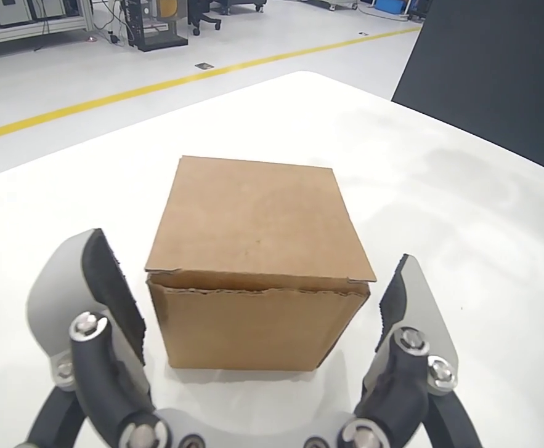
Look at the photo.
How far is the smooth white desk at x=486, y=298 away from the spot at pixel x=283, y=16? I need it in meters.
5.023 m
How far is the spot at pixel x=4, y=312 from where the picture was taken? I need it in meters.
0.159 m
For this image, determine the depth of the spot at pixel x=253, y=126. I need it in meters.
0.363 m
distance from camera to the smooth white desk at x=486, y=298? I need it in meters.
0.222 m
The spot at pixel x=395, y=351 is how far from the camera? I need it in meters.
0.080 m
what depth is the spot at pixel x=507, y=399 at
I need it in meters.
0.167 m
